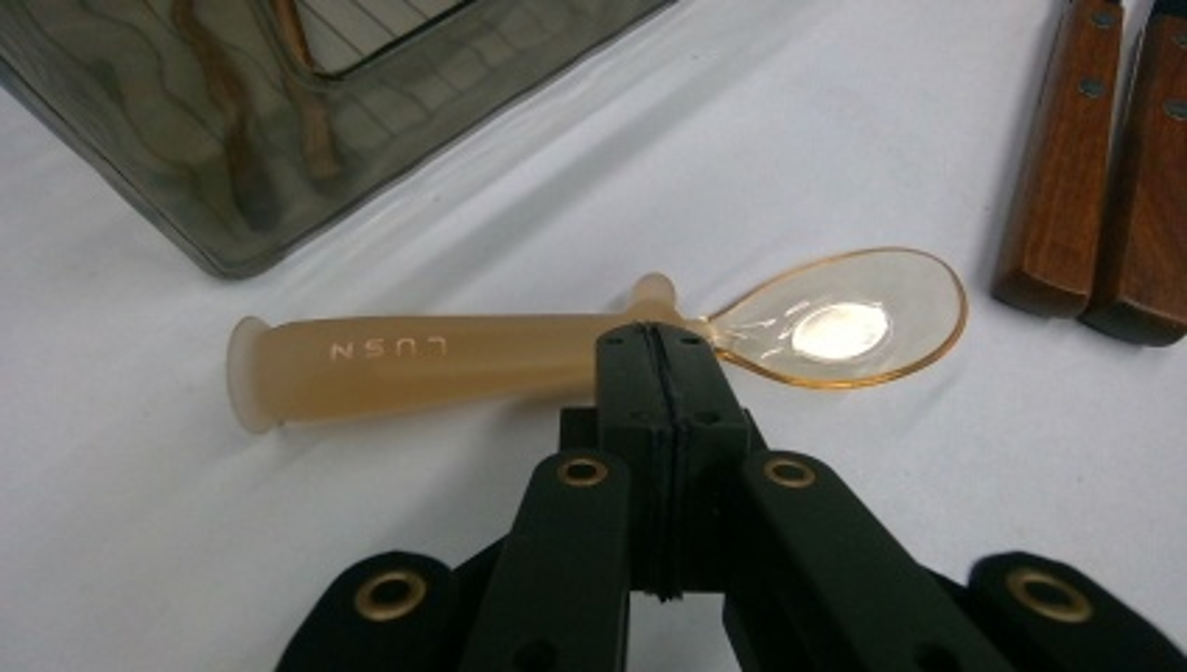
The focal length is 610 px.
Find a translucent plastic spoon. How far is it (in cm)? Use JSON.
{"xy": [846, 323], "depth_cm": 12.3}
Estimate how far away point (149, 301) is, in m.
0.125
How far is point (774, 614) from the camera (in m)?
0.061
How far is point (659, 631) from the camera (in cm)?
9.4
